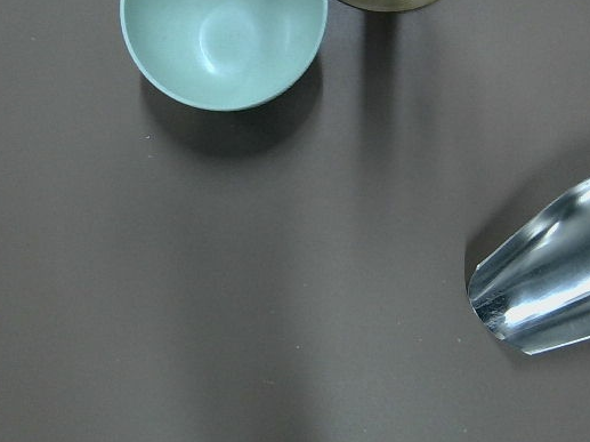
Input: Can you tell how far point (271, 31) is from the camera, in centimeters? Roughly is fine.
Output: 38 centimeters
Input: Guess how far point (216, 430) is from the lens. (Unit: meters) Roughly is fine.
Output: 0.38 meters
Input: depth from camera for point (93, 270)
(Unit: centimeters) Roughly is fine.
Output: 39 centimeters
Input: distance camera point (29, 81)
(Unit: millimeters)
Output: 395 millimeters
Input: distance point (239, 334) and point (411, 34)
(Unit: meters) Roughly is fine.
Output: 0.25 meters
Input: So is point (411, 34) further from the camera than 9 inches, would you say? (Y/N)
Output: Y
